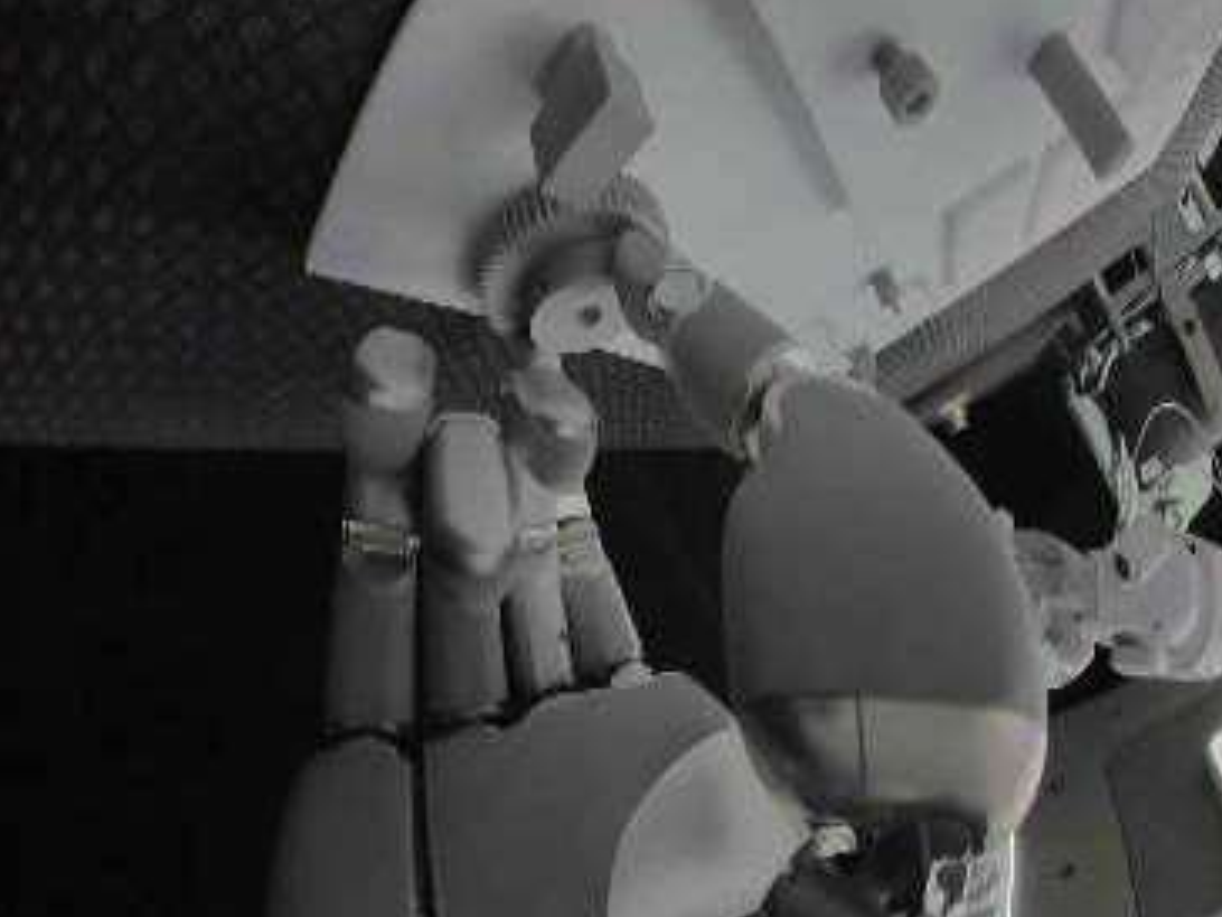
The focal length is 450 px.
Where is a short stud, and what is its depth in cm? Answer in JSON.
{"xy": [908, 78], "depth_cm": 8.0}
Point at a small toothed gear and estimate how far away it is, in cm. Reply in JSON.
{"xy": [532, 240], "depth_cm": 11.1}
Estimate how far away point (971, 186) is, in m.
0.175
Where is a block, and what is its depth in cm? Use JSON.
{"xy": [595, 105], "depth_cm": 6.9}
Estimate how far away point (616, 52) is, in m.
0.079
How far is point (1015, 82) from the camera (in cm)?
10.5
